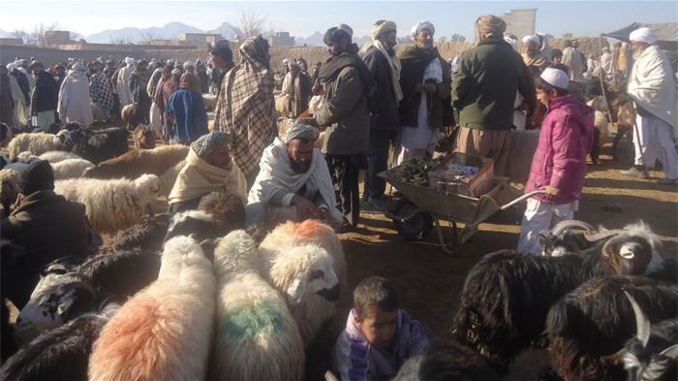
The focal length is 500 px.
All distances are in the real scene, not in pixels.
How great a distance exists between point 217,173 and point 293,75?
9680mm

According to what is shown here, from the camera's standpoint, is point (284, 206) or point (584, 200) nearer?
point (284, 206)

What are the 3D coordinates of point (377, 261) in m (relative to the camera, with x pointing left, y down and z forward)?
(-0.42, 0.77, 5.38)

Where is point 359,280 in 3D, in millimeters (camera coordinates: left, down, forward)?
(-207, 897, 4930)

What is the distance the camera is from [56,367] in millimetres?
2221

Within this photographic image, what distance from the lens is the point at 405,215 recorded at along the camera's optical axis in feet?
18.7

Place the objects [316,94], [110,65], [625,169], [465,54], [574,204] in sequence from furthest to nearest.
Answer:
1. [110,65]
2. [316,94]
3. [625,169]
4. [465,54]
5. [574,204]

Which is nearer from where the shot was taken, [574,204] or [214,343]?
[214,343]

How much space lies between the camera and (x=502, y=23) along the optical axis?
5.56 metres

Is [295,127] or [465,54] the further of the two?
[465,54]

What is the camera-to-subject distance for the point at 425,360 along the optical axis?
6.89 feet

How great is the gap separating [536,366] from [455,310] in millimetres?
870

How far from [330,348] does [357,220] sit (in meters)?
3.16

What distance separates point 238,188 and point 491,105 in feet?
9.75

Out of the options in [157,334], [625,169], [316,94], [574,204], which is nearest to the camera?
[157,334]

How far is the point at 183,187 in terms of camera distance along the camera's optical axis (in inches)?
180

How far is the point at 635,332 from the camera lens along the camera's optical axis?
8.27 ft

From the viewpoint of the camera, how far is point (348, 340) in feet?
9.08

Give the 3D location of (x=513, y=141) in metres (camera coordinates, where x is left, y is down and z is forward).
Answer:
(-2.61, -0.74, 7.39)

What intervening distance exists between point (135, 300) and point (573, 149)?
11.4 feet

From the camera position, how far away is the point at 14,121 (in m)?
12.5

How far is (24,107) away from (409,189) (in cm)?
1288

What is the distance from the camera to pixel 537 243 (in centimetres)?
435
